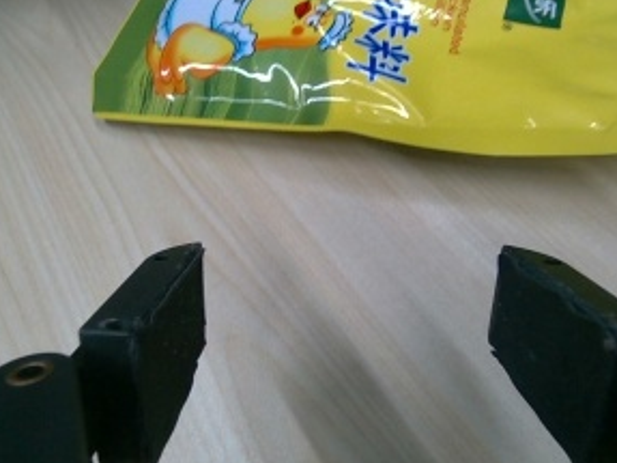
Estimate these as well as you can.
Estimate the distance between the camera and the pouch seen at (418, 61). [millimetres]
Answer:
154 millimeters
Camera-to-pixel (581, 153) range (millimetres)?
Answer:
136 millimeters
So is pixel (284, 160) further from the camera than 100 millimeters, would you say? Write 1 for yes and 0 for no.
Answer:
1
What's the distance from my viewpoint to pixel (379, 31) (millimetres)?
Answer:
158 millimeters
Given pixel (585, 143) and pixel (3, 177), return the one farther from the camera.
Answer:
pixel (3, 177)
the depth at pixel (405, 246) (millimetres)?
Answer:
143 millimeters
